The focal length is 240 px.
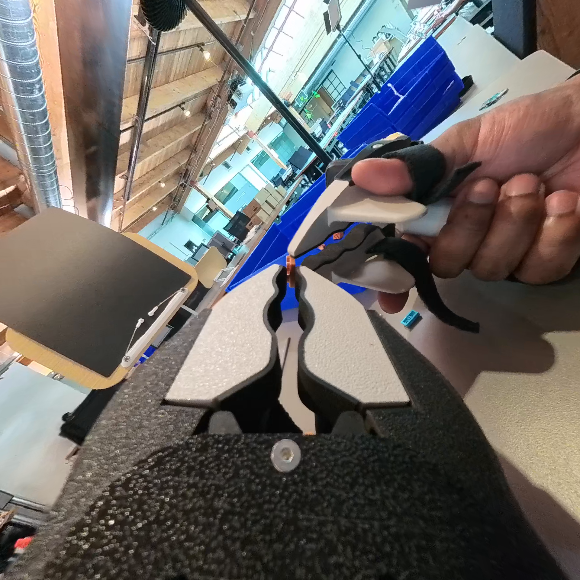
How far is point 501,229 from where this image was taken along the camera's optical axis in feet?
0.418

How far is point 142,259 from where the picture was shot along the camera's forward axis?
2.015 feet

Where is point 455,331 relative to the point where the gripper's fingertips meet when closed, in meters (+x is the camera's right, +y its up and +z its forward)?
(0.125, -0.042, 0.039)

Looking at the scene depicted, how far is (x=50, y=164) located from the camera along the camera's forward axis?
7.848 ft

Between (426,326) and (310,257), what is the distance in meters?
0.120

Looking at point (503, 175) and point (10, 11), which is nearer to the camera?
point (503, 175)

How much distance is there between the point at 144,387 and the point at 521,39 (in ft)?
3.239

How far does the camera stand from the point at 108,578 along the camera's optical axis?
3.6cm

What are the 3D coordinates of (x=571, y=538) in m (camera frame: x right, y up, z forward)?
(0.109, -0.096, 0.094)

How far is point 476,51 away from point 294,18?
624.5 centimetres

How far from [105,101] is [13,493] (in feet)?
20.177

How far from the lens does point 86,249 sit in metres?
0.590

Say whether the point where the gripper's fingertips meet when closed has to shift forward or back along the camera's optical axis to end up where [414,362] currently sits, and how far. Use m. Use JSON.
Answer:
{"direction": "back", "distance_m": 0.069}

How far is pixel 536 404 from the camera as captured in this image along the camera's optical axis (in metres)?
0.125

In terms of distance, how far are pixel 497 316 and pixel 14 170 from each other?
14.399 ft

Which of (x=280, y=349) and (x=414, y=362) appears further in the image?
(x=280, y=349)

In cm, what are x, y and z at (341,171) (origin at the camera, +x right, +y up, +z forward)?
(3.2, 7.3, 15.0)

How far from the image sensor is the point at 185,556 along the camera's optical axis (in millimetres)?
37

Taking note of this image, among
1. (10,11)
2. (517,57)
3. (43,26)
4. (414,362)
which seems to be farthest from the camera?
(43,26)

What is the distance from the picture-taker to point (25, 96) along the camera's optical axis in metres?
1.766

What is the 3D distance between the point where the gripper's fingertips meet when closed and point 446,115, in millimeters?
789

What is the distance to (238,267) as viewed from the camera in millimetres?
2118

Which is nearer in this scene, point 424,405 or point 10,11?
point 424,405

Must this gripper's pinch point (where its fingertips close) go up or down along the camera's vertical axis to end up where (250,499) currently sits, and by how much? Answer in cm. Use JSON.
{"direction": "down", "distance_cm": 4.8}

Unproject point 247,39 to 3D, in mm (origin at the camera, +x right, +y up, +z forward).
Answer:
(-848, 4965, 4828)

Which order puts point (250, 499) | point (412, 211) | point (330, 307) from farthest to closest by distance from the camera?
point (412, 211) → point (330, 307) → point (250, 499)

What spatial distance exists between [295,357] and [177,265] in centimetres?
47.1
